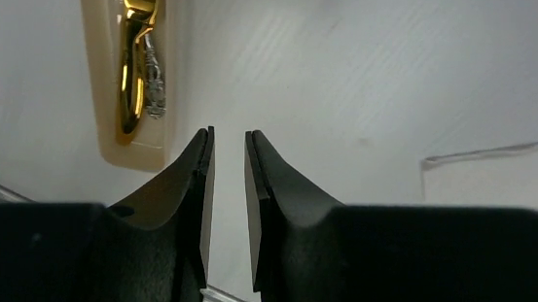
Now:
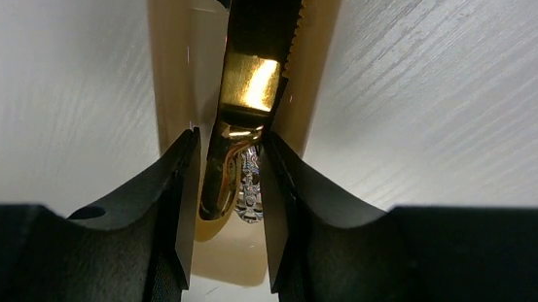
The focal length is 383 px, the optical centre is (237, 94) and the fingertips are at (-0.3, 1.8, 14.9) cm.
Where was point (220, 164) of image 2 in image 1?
[129, 51]
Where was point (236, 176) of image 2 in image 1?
[141, 63]
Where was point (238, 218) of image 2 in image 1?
[147, 117]
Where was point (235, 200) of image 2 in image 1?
[144, 98]
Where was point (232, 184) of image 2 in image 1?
[138, 71]
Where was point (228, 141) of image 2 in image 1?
[131, 24]
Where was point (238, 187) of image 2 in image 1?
[144, 82]
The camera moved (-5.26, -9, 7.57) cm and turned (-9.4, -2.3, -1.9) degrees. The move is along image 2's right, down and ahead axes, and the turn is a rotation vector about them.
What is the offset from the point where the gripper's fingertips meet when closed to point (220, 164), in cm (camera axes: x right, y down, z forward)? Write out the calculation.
Same point in image 1: (129, 51)
Lens distortion: small
With the camera's turn undone = (129, 51) rotated by (9.4, 2.3, 1.9) degrees = (145, -17)
Disparity in y = -17 − 164 = -181 px
Pixels from centre = -17 − 94 = -111 px
Depth = (focal length × move down − pixels from centre × move ahead) ÷ disparity = (383 × (-9) − (-111) × 7.57) ÷ (-181) = (-3447 − (-840.27)) ÷ (-181) = -2606.73 ÷ (-181) = 14.4 cm
Right of the camera = (x − centre x) × depth ÷ focal length = (220 − 237) × 14.4 ÷ 383 = -0.6 cm
Down from the camera = (y − centre y) × depth ÷ focal length = (164 − 94) × 14.4 ÷ 383 = 2.6 cm
Offset = (right, down, depth) − fingertips = (-0.6, 2.6, 14.4) − (-0.3, 1.8, 14.9) = (-0.3, 0.8, -0.5) cm
If I closed now, would that point be between the fingertips? yes
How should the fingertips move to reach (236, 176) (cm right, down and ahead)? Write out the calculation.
Same point in image 1: (141, 63)
Lens distortion: small
With the camera's turn undone = (141, 63) rotated by (9.4, 2.3, 1.9) degrees = (157, -4)
Disparity in y = -4 − 176 = -180 px
Pixels from centre = -4 − 94 = -98 px
Depth = (focal length × move down − pixels from centre × move ahead) ÷ disparity = (383 × (-9) − (-98) × 7.57) ÷ (-180) = (-3447 − (-741.86)) ÷ (-180) = -2705.14 ÷ (-180) = 15.0 cm
Right of the camera = (x − centre x) × depth ÷ focal length = (236 − 237) × 15.0 ÷ 383 = 0.0 cm
Down from the camera = (y − centre y) × depth ÷ focal length = (176 − 94) × 15.0 ÷ 383 = 3.2 cm
Offset = (right, down, depth) − fingertips = (0.0, 3.2, 15.0) − (-0.3, 1.8, 14.9) = (0.3, 1.4, 0.1) cm
If I closed now, would that point be between the fingertips? maybe
